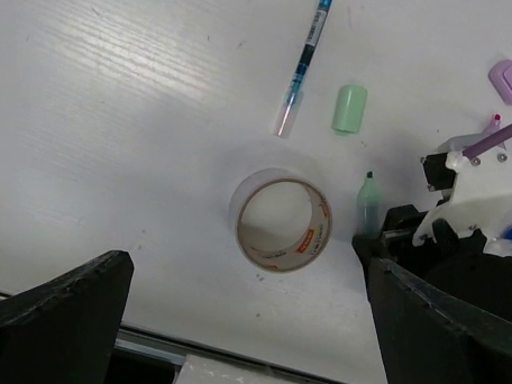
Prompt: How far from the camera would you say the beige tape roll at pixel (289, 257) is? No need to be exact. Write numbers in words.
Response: Forty-one centimetres

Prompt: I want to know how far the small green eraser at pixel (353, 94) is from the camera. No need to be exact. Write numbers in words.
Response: Thirty-nine centimetres

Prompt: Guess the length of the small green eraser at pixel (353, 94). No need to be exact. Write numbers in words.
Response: Four centimetres

